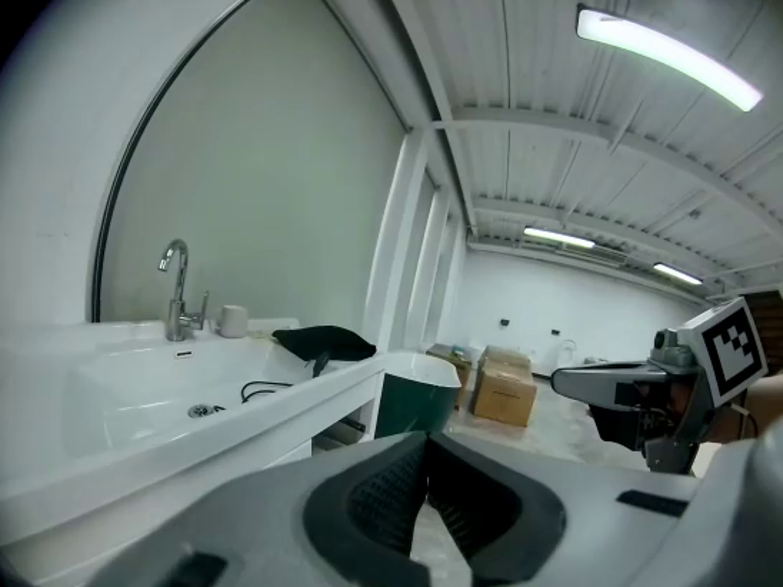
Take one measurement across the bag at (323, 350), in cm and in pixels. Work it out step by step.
Physical span ~ 26.6 cm
Edges: (292, 353), (374, 346)
Span in the image = sqrt((374 - 292)**2 + (353 - 346)**2) = 82 px
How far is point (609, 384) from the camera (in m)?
0.14
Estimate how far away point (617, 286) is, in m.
3.62
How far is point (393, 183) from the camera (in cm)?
163.3
